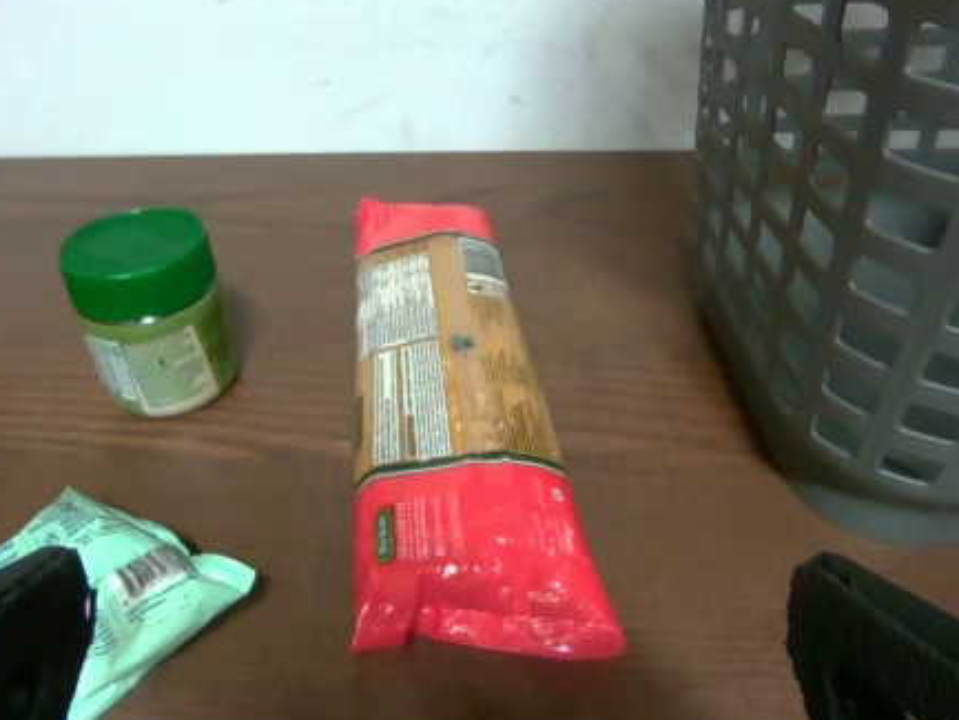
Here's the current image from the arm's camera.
When laying out callouts, which side of the pale green pouch at (162,588), left or right, is farther from the gripper? Answer in JSON. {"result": "left"}
Which of the gripper's sides, right or left, faces away from the green-lidded jar at (133,260) from the wrist camera's view? Answer in JSON. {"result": "right"}
Counting everything to the gripper's right as seen by the camera, is the green-lidded jar at (133,260) one of the things counted? Answer in JSON. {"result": "no"}
